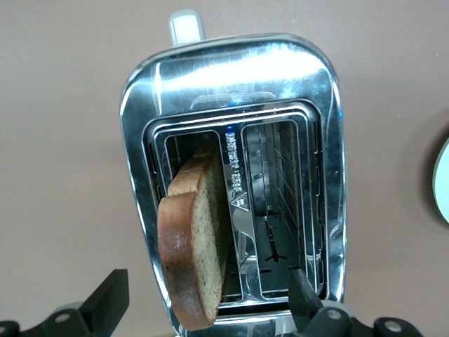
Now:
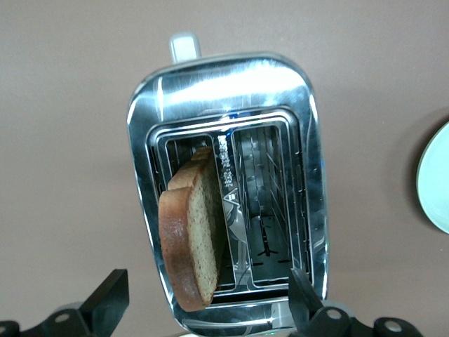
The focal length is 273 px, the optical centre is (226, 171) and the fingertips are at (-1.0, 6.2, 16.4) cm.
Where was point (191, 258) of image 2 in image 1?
[196, 276]
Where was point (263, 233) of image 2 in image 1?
[270, 235]
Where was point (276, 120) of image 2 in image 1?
[293, 114]
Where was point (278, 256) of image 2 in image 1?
[287, 262]
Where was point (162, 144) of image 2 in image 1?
[161, 142]
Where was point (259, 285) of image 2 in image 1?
[269, 296]
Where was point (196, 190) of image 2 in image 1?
[200, 195]
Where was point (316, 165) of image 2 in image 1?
[337, 167]
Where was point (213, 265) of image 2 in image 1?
[218, 275]
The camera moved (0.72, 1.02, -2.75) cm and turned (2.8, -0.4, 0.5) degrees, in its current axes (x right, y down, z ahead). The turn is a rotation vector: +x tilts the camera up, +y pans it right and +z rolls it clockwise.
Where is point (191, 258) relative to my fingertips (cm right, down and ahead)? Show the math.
Match in image 1: (196, 276)
Lens distortion: small
Corrected for the turn = (196, 276) rotated by (-2.8, 0.4, -0.5) degrees = (198, 292)
Disparity in y = 292 - 258 = 34 px
Pixels from centre = 292 - 171 = 121 px
Depth = (focal length · move down - pixels from centre · move ahead) / disparity = (273 · 1.02 - 121 · (-2.75)) / 34 = (278.46 - (-332.75)) / 34 = 611.21 / 34 = 18.0 cm
Right of the camera = (x - centre x) · depth / focal length = (191 - 226) · 18.0 / 273 = -2.3 cm
Down from the camera = (y - centre y) · depth / focal length = (258 - 171) · 18.0 / 273 = 5.7 cm
From the fingertips = (right, down, depth) - fingertips = (-2.3, 5.7, 18.0) - (-1.0, 6.2, 16.4) = (-1.3, -0.5, 1.6) cm
Between the fingers? no
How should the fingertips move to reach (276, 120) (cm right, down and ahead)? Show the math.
Match in image 1: (293, 114)
Lens distortion: small
Corrected for the turn = (293, 114) rotated by (-2.8, 0.4, -0.5) degrees = (294, 127)
Disparity in x = 294 - 276 = 18 px
Pixels from centre = 294 - 226 = 68 px
Depth = (focal length · move right - pixels from centre · move ahead) / disparity = (273 · 0.72 - 68 · (-2.75)) / 18 = (196.56 - (-187)) / 18 = 383.56 / 18 = 21.3 cm
Right of the camera = (x - centre x) · depth / focal length = (276 - 226) · 21.3 / 273 = 3.9 cm
Down from the camera = (y - centre y) · depth / focal length = (120 - 171) · 21.3 / 273 = -4.0 cm
From the fingertips = (right, down, depth) - fingertips = (3.9, -4.0, 21.3) - (-1.0, 6.2, 16.4) = (4.9, -10.2, 4.9) cm
Between the fingers? no
